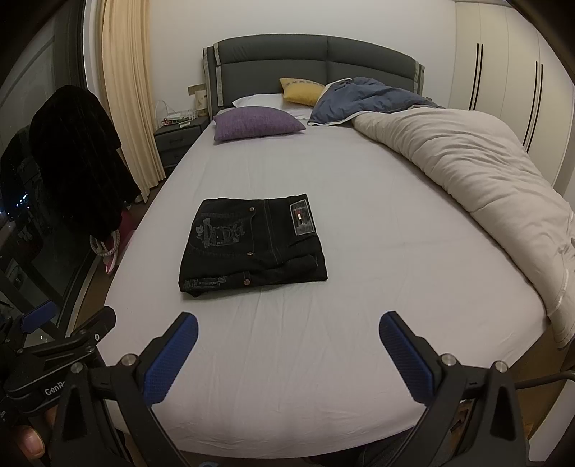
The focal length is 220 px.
Query: how far away is the bed located at 359,252 from the camera in this shot
Result: 18.7 inches.
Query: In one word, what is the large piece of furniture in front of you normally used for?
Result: Sleeping
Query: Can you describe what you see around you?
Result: You are in a bedroom, facing a large bed with a pale sheet and a grey padded headboard. A folded black garment lies on the sheet, with pillows near the headboard and a bunched-up pale duvet along the right side. A curtain and a dark nightstand are on the left, and pale wardrobe doors are on the right.
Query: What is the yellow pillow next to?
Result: It is next to a crumpled dark blue-grey cloth at the head of the bed.
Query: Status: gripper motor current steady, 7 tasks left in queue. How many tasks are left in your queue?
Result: 7 tasks
